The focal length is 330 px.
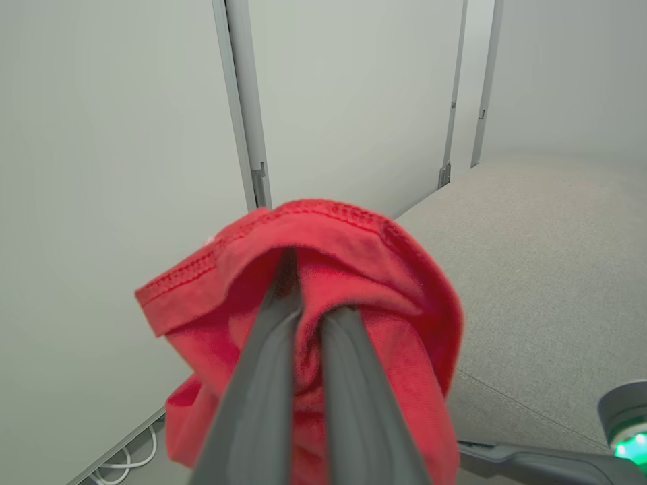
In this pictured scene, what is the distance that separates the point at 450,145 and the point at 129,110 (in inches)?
53.58

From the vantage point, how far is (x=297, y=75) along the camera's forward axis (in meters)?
0.71

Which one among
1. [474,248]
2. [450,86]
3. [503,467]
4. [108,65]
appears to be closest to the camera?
[503,467]

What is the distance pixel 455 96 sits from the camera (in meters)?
1.38

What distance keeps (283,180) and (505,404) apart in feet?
1.97

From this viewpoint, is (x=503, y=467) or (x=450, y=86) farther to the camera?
(x=450, y=86)

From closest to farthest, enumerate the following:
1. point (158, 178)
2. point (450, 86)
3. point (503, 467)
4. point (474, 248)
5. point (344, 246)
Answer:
point (344, 246) < point (503, 467) < point (158, 178) < point (474, 248) < point (450, 86)

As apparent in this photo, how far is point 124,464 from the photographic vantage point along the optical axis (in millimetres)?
658

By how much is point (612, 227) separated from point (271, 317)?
82.3 centimetres

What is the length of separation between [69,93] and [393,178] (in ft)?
3.19

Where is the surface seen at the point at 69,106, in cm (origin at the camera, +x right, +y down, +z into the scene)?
(-34.6, -18.6, 42.2)

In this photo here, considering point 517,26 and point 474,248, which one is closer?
point 474,248

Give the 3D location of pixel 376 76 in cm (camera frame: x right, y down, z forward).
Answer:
(15.2, -47.7, 92.9)

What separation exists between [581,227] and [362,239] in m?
0.76

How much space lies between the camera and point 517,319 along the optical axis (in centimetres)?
45.9

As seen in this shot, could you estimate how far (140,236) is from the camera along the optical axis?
0.55 meters

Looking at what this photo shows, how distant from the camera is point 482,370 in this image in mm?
419

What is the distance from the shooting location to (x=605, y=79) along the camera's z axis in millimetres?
980

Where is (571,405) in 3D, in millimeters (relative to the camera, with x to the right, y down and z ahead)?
(276, 182, 367)

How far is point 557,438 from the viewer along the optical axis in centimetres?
35.9

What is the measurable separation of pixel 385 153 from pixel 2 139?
95.1 centimetres

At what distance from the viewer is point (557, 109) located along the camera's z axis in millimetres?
1107

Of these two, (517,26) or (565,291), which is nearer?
(565,291)
